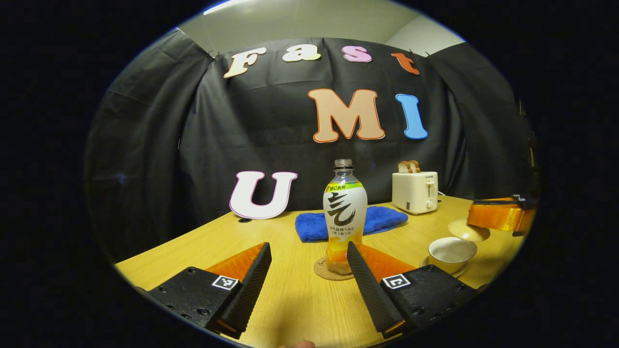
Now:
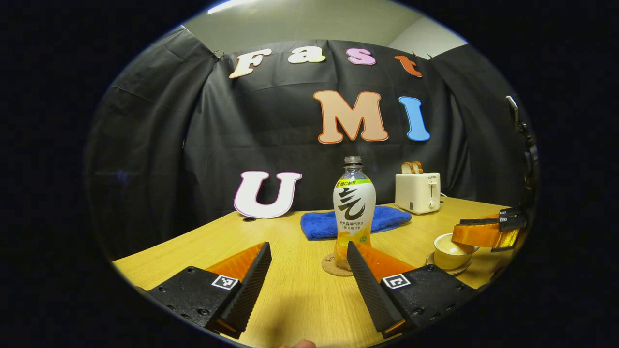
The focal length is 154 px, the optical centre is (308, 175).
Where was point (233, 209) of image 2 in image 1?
[229, 209]
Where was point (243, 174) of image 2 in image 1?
[238, 174]
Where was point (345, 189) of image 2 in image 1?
[334, 194]
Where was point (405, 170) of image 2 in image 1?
[401, 169]
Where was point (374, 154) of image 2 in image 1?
[370, 153]
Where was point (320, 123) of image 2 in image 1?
[315, 121]
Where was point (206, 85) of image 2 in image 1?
[201, 86]
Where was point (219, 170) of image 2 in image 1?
[214, 171]
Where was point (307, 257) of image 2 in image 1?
[300, 259]
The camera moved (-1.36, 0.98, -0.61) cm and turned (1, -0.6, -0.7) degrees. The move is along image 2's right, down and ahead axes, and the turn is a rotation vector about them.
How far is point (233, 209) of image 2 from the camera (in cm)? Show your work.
Match in image 1: (229, 209)
Lens distortion: too large to triangulate
Depth ~ 69.5 cm
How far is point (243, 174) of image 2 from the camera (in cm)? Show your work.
Match in image 1: (238, 174)
Lens distortion: small
With the camera's turn undone = (238, 174) rotated by (-1, 0.6, 0.7) degrees = (240, 176)
Parallax in x = 240 - 243 = -3 px, too small to triangulate
Depth ~ 69.7 cm
